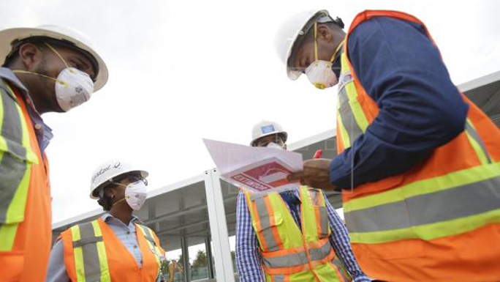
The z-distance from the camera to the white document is 893 mm.
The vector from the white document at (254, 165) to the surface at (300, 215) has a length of 727 mm.
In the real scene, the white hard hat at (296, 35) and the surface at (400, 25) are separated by 358 mm, point to point.
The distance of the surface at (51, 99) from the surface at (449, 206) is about 1059 mm.
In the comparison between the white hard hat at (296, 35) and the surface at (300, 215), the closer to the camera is the white hard hat at (296, 35).
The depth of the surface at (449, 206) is 738 mm.
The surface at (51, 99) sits 1102 mm from the camera.
